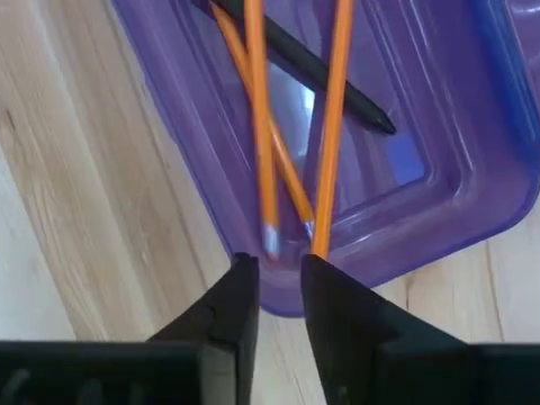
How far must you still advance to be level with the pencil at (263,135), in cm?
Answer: 8.6 centimeters forward.
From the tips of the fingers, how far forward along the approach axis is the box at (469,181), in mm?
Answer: Something like 85 millimeters.
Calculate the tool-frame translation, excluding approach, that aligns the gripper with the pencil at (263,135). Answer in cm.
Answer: It's 0.2 centimeters to the left and 2.4 centimeters up in the gripper's frame.
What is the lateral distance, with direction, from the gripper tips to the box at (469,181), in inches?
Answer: Best guess: 4.1 inches to the right.
